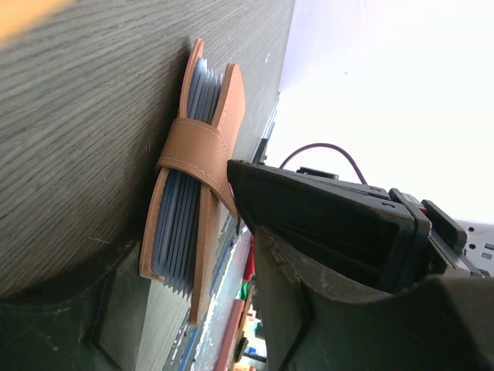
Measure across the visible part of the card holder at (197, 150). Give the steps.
True size ≈ 3.2 cm
Opposite edges: (158, 175), (229, 188)
Size in the image = √((229 - 158)² + (188 - 175)²) = 72 px
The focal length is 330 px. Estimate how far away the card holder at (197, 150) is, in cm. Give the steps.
Distance = focal length · true size / size in the image = 330 · 3.2 / 72 = 14.7 cm
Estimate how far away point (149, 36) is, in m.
0.12
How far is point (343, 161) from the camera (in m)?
0.80
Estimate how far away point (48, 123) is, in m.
0.08
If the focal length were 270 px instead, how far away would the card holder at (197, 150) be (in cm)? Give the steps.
Distance = focal length · true size / size in the image = 270 · 3.2 / 72 = 12.0 cm
